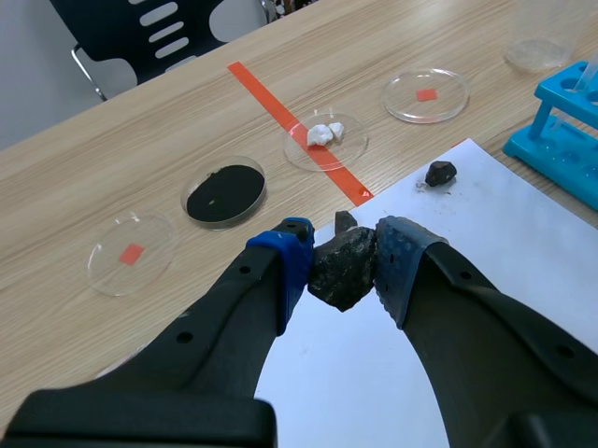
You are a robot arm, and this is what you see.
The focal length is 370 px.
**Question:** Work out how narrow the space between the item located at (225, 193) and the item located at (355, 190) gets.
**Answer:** 51 millimetres

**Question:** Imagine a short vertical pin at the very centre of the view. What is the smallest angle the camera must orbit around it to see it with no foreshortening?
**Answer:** 53 degrees

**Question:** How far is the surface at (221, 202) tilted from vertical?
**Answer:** 88 degrees

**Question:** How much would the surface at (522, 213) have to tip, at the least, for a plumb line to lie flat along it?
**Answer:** 90 degrees

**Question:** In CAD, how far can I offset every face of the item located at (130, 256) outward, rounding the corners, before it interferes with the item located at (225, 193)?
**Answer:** 55 millimetres

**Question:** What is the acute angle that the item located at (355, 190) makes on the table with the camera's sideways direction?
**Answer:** 60 degrees

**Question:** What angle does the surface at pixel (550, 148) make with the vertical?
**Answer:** 88 degrees

